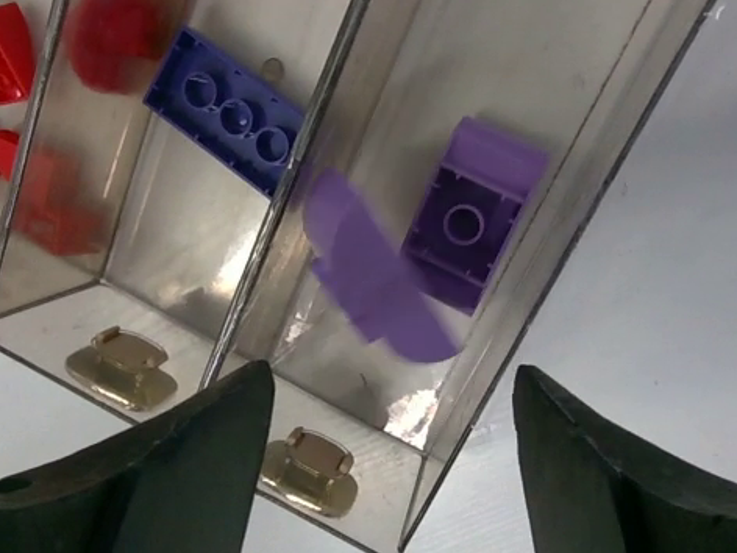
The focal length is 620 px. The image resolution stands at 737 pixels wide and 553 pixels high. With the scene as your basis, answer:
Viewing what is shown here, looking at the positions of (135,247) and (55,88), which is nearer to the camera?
(55,88)

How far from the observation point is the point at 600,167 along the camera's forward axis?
8.18 inches

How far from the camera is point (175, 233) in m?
0.253

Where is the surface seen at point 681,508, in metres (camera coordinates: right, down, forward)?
(0.034, 0.025, 0.062)

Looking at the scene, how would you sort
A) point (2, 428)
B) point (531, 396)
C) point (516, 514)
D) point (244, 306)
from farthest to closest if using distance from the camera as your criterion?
1. point (2, 428)
2. point (516, 514)
3. point (244, 306)
4. point (531, 396)

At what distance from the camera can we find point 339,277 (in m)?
0.193

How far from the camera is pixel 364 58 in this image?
19.0 centimetres

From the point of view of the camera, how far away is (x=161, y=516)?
3.54 inches

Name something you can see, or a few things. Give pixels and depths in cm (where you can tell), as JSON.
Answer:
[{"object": "clear three-compartment tray", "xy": [587, 197]}, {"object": "blue-purple brick", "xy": [231, 105], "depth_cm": 22.4}, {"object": "purple square brick", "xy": [473, 211], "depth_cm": 19.4}]

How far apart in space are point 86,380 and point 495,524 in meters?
0.166

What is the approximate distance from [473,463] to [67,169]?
184 mm

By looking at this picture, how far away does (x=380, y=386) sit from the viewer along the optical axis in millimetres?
247

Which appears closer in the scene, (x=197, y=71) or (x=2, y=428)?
(x=197, y=71)

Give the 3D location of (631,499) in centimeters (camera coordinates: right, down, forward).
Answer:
(3.1, 2.7, 7.0)

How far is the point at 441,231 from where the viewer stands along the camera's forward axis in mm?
200

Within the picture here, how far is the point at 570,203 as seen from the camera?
21.3 centimetres

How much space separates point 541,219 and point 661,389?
0.078m

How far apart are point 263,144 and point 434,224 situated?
0.234 ft
